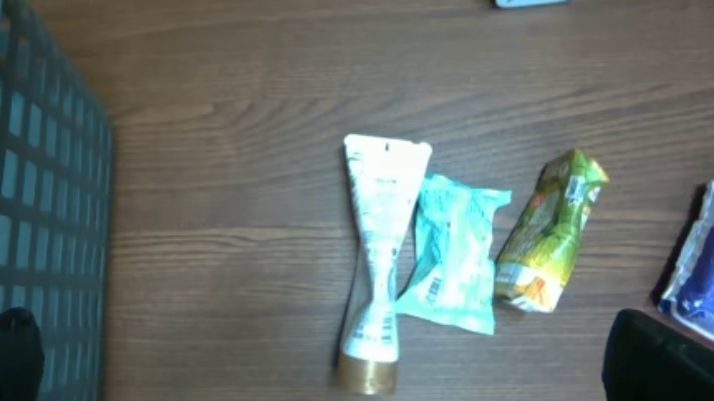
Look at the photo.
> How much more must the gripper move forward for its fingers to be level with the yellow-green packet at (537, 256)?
27.3cm
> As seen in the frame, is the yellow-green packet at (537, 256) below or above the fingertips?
above
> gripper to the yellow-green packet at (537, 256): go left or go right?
right
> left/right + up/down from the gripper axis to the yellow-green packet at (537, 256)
17.7cm to the right, then 19.0cm down
